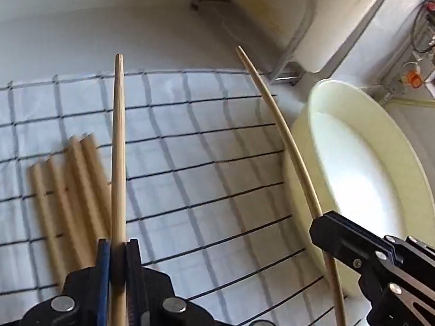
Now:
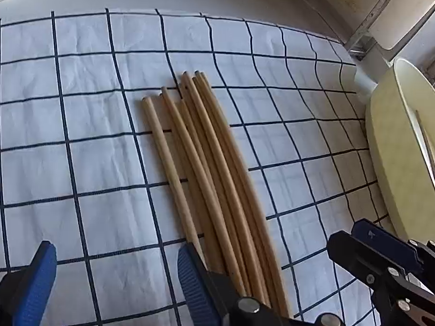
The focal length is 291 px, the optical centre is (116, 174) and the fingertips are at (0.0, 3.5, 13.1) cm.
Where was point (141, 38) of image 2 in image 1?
[38, 107]
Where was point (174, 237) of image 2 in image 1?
[48, 283]
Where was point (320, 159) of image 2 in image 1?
[215, 203]
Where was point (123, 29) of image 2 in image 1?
[23, 101]
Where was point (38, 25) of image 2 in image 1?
out of view
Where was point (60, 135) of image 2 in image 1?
out of view
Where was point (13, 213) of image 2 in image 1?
out of view
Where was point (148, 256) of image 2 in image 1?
[25, 297]
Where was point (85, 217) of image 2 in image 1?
out of view
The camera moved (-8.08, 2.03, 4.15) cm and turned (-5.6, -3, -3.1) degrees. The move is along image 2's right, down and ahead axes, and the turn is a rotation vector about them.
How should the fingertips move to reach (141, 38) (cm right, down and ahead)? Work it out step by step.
Match in image 1: (38, 107)
Lens distortion: too large to triangulate
Depth by eye: about 23.1 cm
Right of the camera: about 2.1 cm
Down from the camera: about -11.7 cm
Offset = (right, down, depth) - fingertips = (2.1, -11.7, 23.1) - (0.0, 3.5, 13.1) = (2.1, -15.2, 10.0) cm
Between the fingers? no
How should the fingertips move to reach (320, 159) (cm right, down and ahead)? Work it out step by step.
Match in image 1: (215, 203)
Lens distortion: too large to triangulate
Depth by eye: about 21.9 cm
Right of the camera: about 18.7 cm
Down from the camera: about -1.4 cm
Offset = (right, down, depth) - fingertips = (18.7, -1.4, 21.9) - (0.0, 3.5, 13.1) = (18.7, -4.9, 8.8) cm
Between the fingers? no
